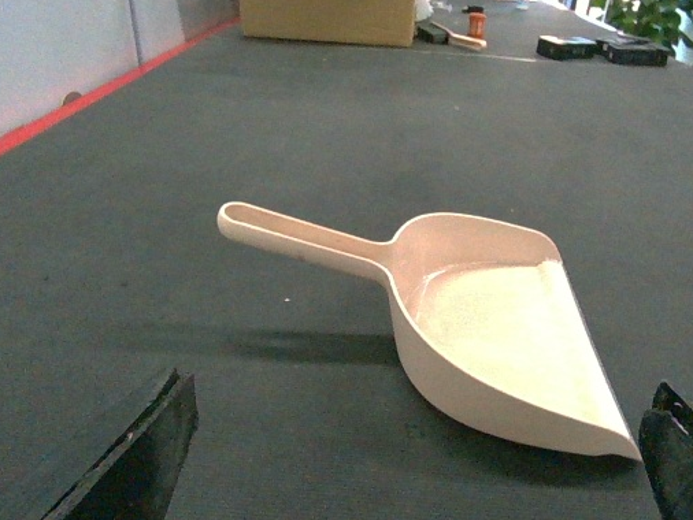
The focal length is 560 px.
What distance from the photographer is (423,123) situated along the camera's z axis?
0.900m

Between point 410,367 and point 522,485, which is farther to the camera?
point 410,367

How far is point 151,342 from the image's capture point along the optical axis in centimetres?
41.6

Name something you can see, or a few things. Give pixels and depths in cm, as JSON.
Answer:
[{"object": "tray", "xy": [488, 331], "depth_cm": 41.5}]

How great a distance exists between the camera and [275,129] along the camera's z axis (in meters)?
0.890

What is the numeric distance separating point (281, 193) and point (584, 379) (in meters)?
0.414

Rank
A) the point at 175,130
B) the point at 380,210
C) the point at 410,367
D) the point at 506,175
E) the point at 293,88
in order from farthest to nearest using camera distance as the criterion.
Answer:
1. the point at 293,88
2. the point at 175,130
3. the point at 506,175
4. the point at 380,210
5. the point at 410,367

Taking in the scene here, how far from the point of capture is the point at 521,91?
43.03 inches

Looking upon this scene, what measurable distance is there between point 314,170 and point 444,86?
1.767 ft

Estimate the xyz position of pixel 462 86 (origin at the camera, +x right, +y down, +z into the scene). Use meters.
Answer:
(0.244, -0.365, 1.135)

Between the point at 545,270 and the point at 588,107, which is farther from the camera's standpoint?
the point at 588,107

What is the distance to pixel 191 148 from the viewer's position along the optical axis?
812 millimetres

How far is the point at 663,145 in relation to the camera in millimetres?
802

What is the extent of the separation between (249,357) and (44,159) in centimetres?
55.1

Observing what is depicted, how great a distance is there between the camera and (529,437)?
1.042 ft

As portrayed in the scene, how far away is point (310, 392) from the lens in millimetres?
376

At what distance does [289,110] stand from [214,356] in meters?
0.676

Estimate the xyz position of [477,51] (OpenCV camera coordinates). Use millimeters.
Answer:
(365, -584, 1501)
